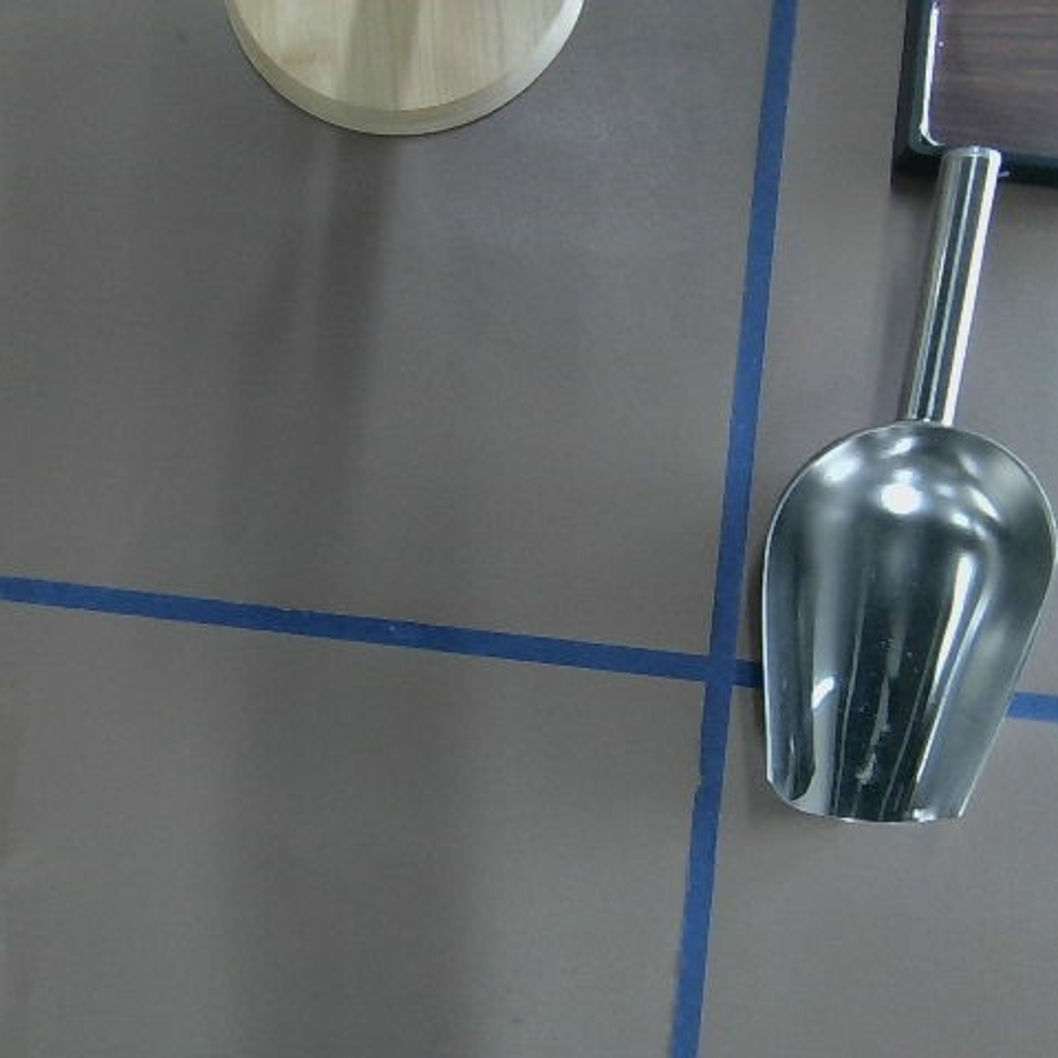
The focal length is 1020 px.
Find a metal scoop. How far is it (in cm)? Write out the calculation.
Pixel: (911, 538)
Endpoints: (817, 456), (1054, 527)
Size in the image = sqrt((1054 - 817)^2 + (527 - 456)^2) = 247 px
Real size ≈ 8.2 cm
Depth = focal length * real size / size in the image = 1020 * 8.2 / 247 = 33.9 cm
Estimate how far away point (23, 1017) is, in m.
0.394
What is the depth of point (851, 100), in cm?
40.8
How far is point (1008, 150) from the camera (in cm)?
39.0
